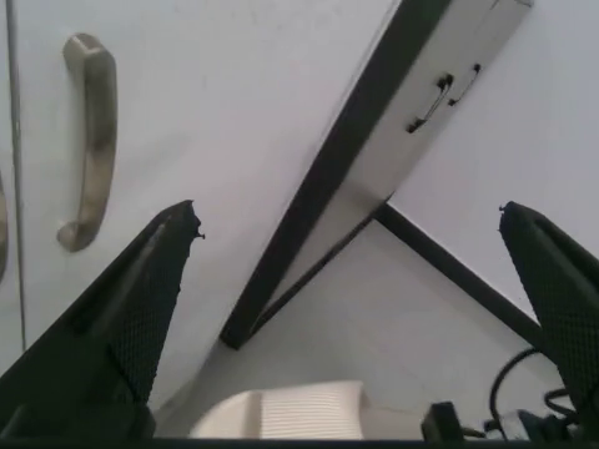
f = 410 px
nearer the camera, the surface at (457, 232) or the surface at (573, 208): the surface at (573, 208)
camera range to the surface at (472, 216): 112.7 cm
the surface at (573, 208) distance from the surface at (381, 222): 52.0 cm
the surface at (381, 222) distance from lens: 127.3 cm
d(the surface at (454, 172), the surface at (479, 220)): 15.6 cm
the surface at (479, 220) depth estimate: 112.3 cm
